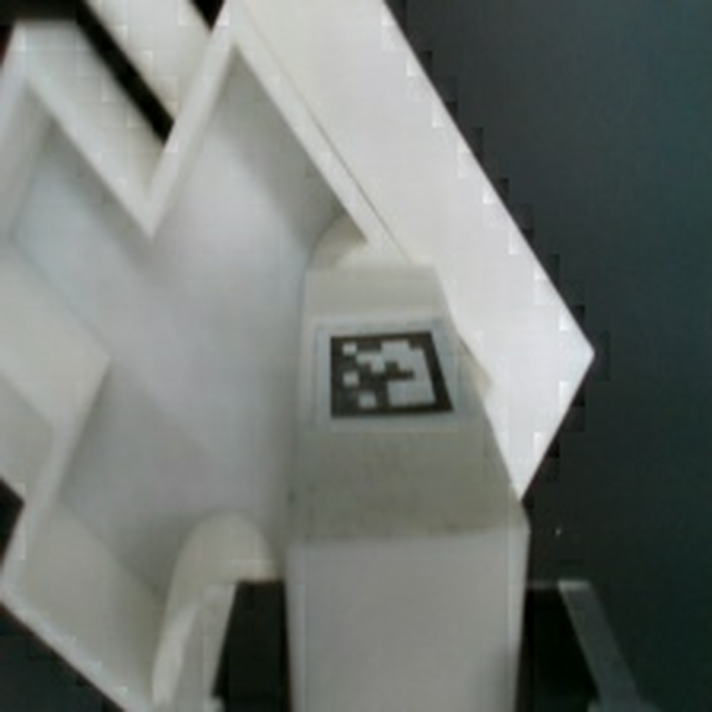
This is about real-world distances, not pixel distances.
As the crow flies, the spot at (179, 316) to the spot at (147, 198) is 0.034 metres.
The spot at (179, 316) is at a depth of 0.148 metres.
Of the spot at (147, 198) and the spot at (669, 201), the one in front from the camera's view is the spot at (147, 198).
